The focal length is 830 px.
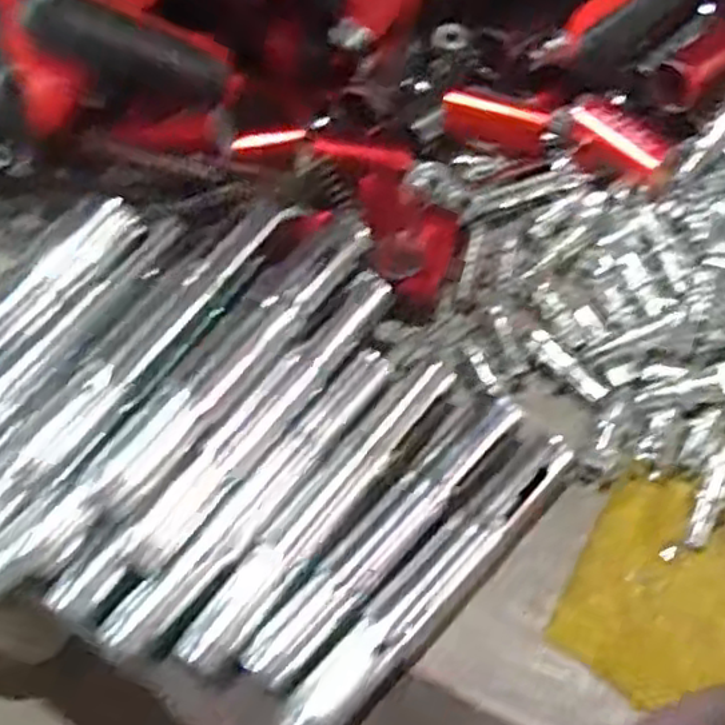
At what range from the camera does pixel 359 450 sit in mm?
407

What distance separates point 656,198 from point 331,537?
0.259 metres

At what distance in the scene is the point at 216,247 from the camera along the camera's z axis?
0.416 m

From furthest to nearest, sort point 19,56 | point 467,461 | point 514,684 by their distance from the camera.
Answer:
point 19,56
point 467,461
point 514,684

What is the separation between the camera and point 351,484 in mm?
397

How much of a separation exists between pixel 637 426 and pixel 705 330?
59mm

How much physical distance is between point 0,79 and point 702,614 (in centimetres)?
43.4

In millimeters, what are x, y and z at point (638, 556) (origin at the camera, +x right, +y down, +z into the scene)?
(132, 93, 382)

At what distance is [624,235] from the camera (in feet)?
1.493

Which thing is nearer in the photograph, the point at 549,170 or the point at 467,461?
the point at 467,461

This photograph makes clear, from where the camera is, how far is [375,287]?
432mm

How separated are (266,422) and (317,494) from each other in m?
0.041

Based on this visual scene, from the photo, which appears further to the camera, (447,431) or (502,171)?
(502,171)

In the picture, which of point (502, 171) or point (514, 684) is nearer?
point (514, 684)

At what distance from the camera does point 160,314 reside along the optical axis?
1.307 ft

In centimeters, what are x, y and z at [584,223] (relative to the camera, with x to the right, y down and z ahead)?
(12.9, -8.1, 47.5)

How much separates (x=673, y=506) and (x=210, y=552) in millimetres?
223

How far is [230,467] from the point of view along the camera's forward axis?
0.385 metres

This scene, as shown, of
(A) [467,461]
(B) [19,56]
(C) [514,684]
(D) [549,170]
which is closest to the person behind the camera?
(C) [514,684]

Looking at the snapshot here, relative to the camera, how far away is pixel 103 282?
0.433m

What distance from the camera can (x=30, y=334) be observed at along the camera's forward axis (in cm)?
41.9

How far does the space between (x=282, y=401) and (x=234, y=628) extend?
0.105 meters

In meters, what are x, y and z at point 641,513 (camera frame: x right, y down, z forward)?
(0.138, 0.074, 0.393)
